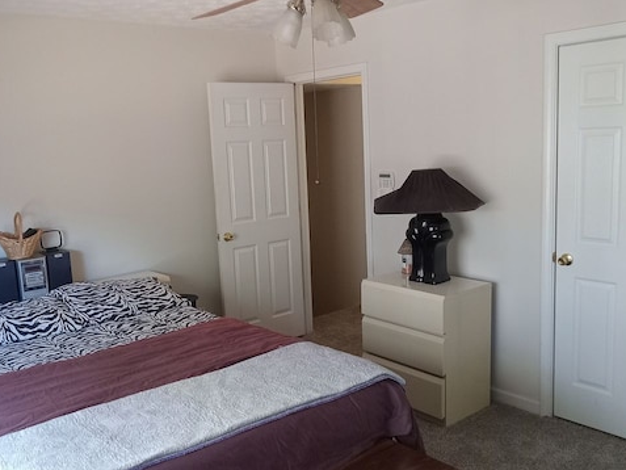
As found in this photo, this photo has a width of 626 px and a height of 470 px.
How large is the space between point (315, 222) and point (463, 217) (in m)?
2.39

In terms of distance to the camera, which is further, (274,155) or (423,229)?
(274,155)

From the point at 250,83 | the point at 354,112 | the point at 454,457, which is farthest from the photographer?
the point at 354,112

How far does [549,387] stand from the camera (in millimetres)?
3359

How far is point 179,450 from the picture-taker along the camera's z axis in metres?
1.90

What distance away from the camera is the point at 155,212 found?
412 cm

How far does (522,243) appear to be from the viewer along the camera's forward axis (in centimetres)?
335

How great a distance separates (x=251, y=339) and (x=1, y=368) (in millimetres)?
1072

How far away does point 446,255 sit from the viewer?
3.64 m

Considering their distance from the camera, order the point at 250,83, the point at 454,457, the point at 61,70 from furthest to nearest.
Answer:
the point at 250,83 → the point at 61,70 → the point at 454,457

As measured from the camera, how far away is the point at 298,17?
2232 mm

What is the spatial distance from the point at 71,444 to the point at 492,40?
2.76m

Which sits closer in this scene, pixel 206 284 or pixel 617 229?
pixel 617 229

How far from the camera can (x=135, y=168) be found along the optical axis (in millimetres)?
3992

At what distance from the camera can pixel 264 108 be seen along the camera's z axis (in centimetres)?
434

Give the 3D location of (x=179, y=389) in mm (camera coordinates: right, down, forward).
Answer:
(-495, 569, 2300)

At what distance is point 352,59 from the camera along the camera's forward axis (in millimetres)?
4084

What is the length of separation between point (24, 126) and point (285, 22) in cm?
204

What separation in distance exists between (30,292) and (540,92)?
289cm

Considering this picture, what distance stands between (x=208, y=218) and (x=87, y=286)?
1132 mm

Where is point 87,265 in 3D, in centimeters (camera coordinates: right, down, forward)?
(-140, 19, 384)

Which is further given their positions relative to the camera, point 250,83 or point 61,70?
point 250,83

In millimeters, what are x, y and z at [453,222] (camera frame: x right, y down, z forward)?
(811, -72, 3669)
